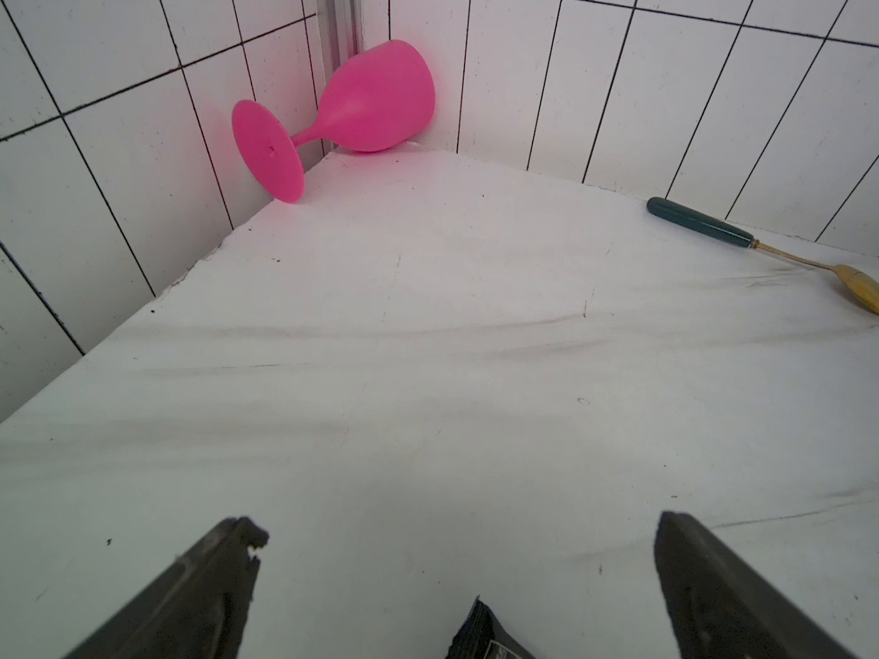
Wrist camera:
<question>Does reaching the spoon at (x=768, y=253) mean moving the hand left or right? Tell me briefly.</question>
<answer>Right!</answer>
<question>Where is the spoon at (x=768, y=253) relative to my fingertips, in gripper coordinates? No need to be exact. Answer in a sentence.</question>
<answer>Using the gripper's own axes, the move from the fingertips to the spoon at (x=768, y=253) is 29 centimetres to the right, 5 centimetres down and 28 centimetres forward.</answer>
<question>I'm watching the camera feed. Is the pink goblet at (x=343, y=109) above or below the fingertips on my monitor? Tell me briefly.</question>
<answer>In the camera image, the pink goblet at (x=343, y=109) is above the fingertips.</answer>
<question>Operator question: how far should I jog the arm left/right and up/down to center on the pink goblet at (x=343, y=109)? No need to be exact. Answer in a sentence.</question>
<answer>Slide 8 centimetres to the left and 5 centimetres up.</answer>
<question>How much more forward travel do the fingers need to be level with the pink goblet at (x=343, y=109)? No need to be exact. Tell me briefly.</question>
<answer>About 34 centimetres along the axis.</answer>
